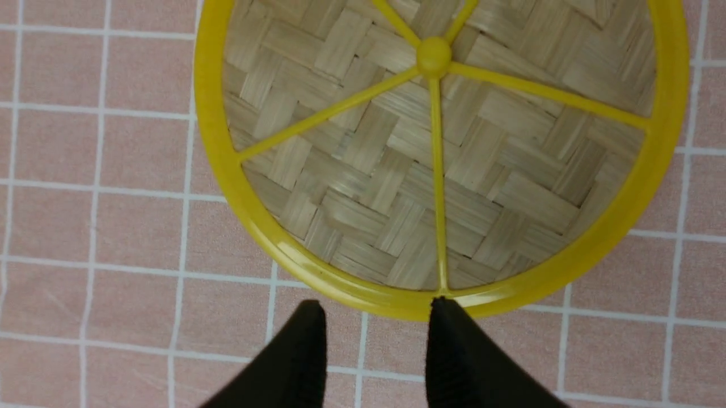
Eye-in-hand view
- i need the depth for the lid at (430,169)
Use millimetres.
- 231 millimetres.
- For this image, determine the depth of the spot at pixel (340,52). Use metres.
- 0.233 metres.
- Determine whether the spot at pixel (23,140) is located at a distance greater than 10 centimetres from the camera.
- Yes.
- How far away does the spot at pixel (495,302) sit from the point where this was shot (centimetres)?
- 23.3 centimetres.
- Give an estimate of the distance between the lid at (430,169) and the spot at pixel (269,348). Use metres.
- 0.153 metres.
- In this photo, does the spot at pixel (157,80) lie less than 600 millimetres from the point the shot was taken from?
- Yes.
